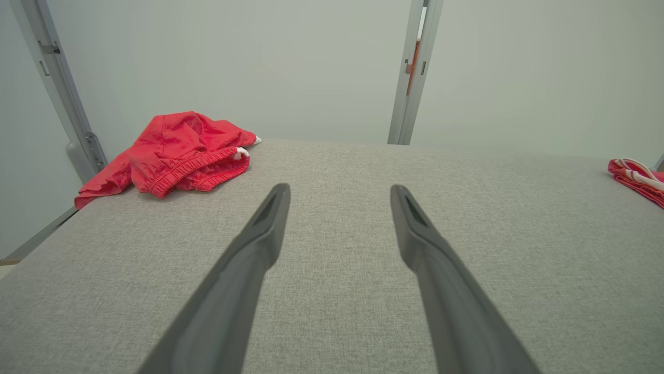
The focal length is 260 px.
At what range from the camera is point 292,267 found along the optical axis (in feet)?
0.77

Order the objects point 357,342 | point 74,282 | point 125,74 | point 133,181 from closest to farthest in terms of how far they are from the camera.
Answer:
point 357,342, point 74,282, point 133,181, point 125,74

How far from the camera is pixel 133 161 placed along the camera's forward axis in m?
0.30

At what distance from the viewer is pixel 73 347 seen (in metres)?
0.17

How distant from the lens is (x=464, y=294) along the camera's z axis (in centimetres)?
6.2

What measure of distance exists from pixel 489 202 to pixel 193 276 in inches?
14.04

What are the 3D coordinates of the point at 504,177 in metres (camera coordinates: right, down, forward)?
(0.276, -0.001, 0.400)

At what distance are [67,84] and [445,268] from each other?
3.559 feet

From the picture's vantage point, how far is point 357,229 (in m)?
0.28

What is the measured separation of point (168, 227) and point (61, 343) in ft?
0.41

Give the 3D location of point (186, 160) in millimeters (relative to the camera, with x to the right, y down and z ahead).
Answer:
(-185, -22, 317)

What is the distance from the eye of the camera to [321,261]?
0.796 feet

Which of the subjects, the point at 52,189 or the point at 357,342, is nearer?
the point at 357,342

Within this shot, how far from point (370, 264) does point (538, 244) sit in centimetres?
19.6

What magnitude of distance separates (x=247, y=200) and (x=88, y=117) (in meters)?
0.87

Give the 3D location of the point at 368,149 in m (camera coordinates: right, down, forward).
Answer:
(0.067, -0.052, 0.471)

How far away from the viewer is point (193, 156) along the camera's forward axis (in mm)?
322

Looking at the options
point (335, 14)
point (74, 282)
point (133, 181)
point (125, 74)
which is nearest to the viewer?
point (74, 282)

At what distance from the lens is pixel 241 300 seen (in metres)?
0.06

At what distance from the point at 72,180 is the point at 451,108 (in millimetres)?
1156

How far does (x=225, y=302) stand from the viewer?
0.06 meters

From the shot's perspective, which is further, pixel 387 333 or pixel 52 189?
pixel 52 189

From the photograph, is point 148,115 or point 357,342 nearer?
point 357,342
